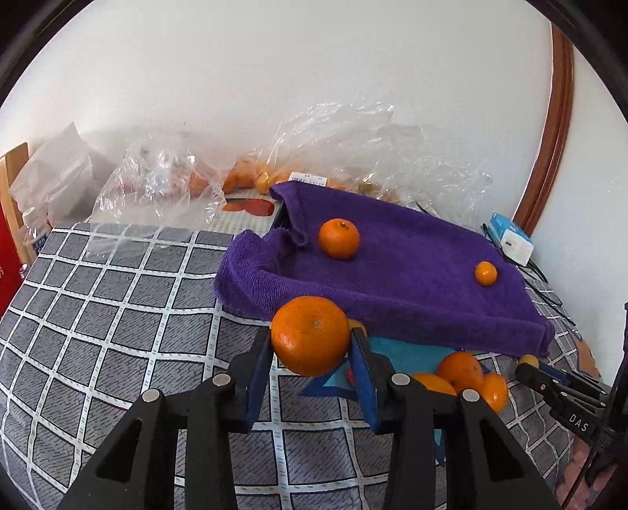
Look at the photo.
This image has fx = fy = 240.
With the gripper fingers opening to 8 cm, is the small orange located at (308,328) narrow enough to fit between them?
Options: Yes | No
Yes
The small orange located at (308,328) is fixed. To meet it, should the purple towel located at (408,282) go farther from the camera or closer to the camera? Reply with one of those two words.
Options: farther | closer
closer
Horizontally in the image, is the grey checked cloth located at (160,316) on the left or the right of the small orange located at (308,328)?
Options: left | right
left
Keeping the purple towel located at (408,282) where it is, which way must the small orange located at (308,328) be moved to reach it, right or left?
Options: right | left
right
